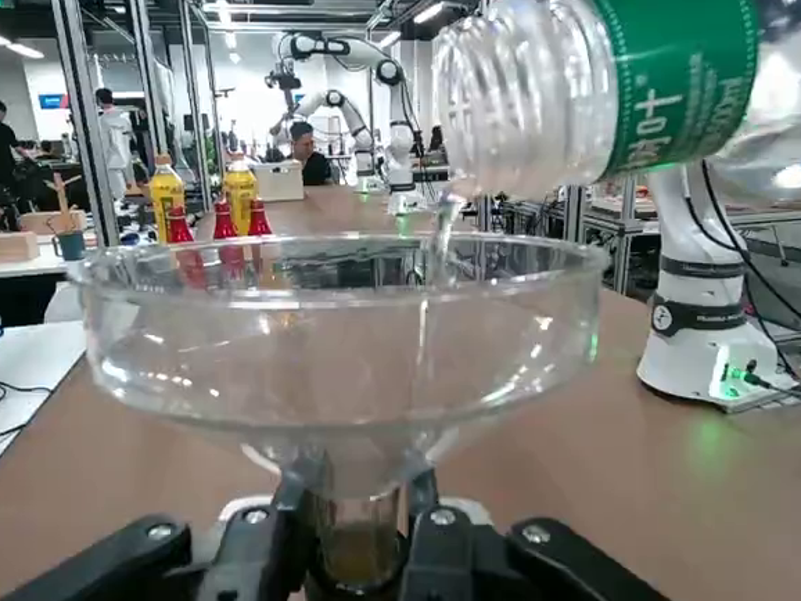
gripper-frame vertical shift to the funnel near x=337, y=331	54 millimeters up.
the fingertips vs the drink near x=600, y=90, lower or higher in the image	Lower.
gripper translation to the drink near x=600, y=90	74 millimeters to the right; 114 millimeters up; 31 millimeters forward.
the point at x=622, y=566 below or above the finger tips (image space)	Below.
